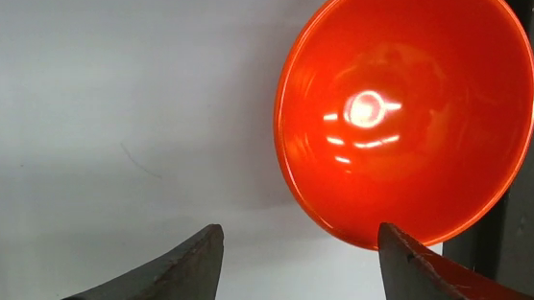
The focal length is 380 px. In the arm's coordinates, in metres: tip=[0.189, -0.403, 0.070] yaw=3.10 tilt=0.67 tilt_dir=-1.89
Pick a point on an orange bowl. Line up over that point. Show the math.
Orange bowl: pixel (406, 103)
Where the gripper would land: (279, 196)
Offset right in the picture ≈ 0.059 m
Offset up in the picture ≈ 0.048 m
Picture right, in the arm's axes = (cos(yaw), sin(yaw)) = (cos(3.10), sin(3.10)) = (-0.999, 0.042)
Picture up, in the arm's axes = (-sin(yaw), cos(yaw)) = (-0.042, -0.999)
Move = offset right × picture right + offset up × picture up = 0.059 × (-0.999, 0.042) + 0.048 × (-0.042, -0.999) = (-0.061, -0.045) m
Goal = tip + move = (0.189, -0.403) + (-0.061, -0.045) = (0.128, -0.448) m
Distance to move = √((-0.061)² + (-0.045)²) = 0.076 m
Lined up before the move (within 0.02 m)? 0.076 ≥ 0.02, so no
